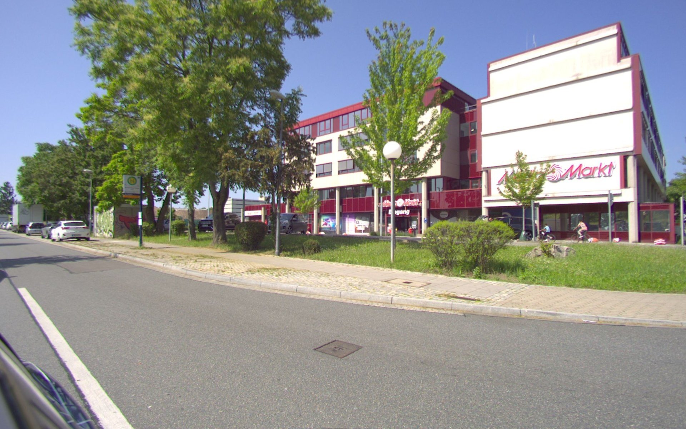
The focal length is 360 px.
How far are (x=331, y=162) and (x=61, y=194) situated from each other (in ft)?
110

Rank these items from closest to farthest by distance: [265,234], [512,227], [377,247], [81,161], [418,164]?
1. [512,227]
2. [418,164]
3. [377,247]
4. [265,234]
5. [81,161]

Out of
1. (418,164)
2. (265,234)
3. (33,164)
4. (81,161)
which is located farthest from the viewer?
(33,164)

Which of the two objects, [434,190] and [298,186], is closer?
[298,186]

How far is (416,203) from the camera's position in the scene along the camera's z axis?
44664 millimetres

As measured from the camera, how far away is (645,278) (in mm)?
7548

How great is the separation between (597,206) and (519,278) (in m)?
31.8

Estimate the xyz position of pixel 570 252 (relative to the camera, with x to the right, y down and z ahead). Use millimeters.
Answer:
(6537, 1079, 10005)

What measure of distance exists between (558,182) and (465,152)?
13.0 m

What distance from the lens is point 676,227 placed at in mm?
28152

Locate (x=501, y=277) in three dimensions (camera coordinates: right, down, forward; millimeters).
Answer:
(3704, 1423, 8065)

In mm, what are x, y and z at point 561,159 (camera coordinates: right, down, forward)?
(21112, -4913, 33590)

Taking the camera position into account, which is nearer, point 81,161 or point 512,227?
point 512,227

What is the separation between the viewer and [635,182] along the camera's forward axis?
1178 inches

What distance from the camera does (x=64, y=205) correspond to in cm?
3819

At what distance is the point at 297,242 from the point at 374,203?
108 ft

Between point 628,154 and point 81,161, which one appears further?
point 81,161

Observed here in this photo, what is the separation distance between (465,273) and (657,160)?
5819 centimetres

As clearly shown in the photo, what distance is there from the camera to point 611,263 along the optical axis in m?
9.00

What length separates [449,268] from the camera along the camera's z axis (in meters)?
9.15

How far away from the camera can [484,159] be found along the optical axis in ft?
127

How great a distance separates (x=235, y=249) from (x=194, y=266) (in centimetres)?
596

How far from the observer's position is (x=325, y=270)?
32.0 feet
